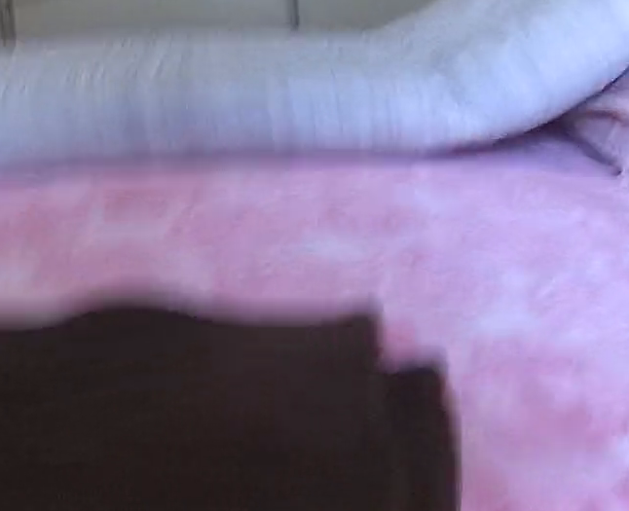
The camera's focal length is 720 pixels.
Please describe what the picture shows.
The picture shows a mottled pink surface with a thick, pale, soft-looking form lying across the top and a dark brown or black shape covering the lower left.
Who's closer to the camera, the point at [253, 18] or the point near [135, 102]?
point near [135, 102]
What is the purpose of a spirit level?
A spirit level is used to check whether a surface is truly horizontal or vertical.
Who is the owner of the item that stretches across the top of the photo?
The photo does not show who owns that item, so this cannot be determined.
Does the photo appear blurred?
Yes, the photo appears noticeably blurred.
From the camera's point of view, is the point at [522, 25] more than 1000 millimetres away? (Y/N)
N
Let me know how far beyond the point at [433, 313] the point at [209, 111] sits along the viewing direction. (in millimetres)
336
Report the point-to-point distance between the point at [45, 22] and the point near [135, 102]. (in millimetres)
1505
